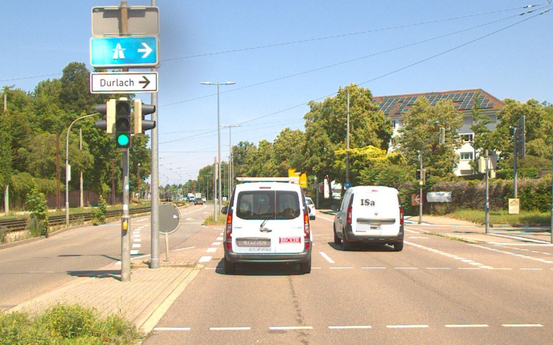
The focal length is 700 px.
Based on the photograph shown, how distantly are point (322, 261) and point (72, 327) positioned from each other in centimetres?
1026

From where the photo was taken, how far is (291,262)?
1318 cm

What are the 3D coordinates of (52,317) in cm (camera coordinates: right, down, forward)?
(-246, 152, 771)

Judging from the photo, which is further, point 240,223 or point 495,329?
point 240,223

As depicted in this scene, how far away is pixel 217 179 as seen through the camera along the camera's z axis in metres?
39.1

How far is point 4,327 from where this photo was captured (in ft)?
23.7

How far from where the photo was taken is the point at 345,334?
7.67m

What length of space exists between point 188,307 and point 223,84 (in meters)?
38.1

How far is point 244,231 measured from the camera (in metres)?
13.2

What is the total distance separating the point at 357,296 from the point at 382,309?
4.20ft

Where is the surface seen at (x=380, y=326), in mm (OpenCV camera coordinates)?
(1223, 1727, 8189)

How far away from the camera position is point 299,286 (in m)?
11.8

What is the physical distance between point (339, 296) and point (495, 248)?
38.4ft

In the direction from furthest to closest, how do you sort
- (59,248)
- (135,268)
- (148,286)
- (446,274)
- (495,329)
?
(59,248) → (135,268) → (446,274) → (148,286) → (495,329)

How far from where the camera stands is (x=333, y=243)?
73.8 feet

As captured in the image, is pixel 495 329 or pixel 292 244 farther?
pixel 292 244

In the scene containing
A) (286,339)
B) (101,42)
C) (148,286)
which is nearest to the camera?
(286,339)

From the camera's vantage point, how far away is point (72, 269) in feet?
50.1

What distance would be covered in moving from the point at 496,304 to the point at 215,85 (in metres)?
38.4

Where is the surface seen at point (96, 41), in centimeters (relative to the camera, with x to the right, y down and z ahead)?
(-320, -221, 1255)

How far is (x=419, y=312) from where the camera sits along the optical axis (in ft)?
30.0

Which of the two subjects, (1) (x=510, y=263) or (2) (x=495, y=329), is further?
(1) (x=510, y=263)

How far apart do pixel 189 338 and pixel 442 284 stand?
6005mm
